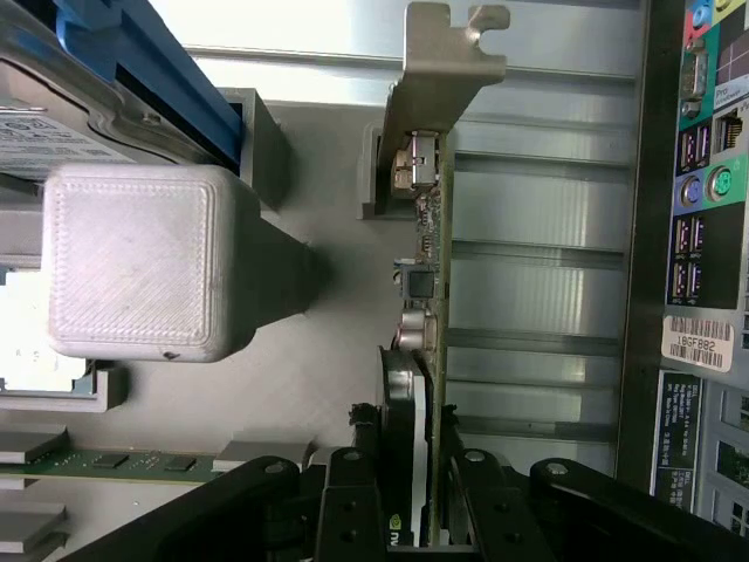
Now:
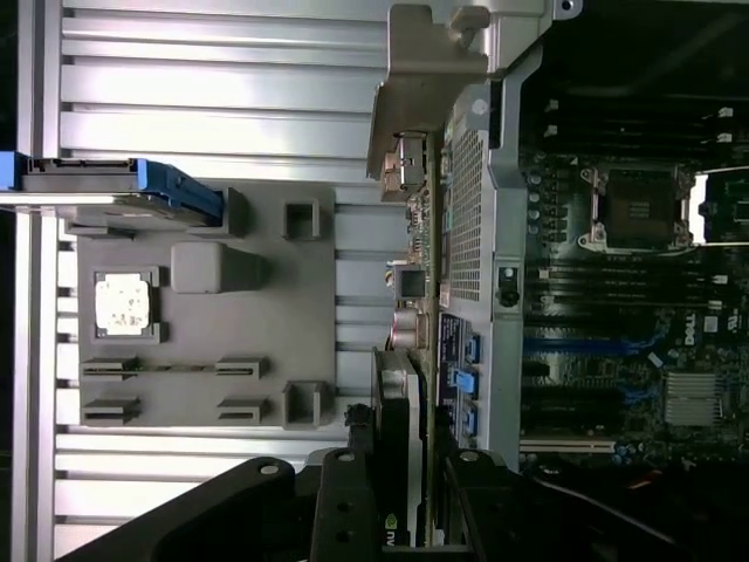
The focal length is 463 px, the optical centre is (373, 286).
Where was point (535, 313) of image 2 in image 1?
out of view
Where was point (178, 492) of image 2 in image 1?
out of view
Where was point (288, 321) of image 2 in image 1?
[356, 373]
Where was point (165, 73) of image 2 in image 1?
out of view
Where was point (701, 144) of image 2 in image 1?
out of view
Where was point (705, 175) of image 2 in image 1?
out of view
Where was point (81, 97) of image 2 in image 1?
out of view
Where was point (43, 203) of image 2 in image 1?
out of view
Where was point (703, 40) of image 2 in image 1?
out of view
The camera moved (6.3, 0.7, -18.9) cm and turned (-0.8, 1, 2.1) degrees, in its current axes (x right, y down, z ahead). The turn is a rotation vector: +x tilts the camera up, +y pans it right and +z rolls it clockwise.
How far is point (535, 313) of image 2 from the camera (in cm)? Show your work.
Match in image 1: out of view, so can't triangulate
Estimated depth ≈ 38.4 cm
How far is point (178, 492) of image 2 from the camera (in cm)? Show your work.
Match in image 1: out of view, so can't triangulate
Estimated depth ≈ 40.1 cm
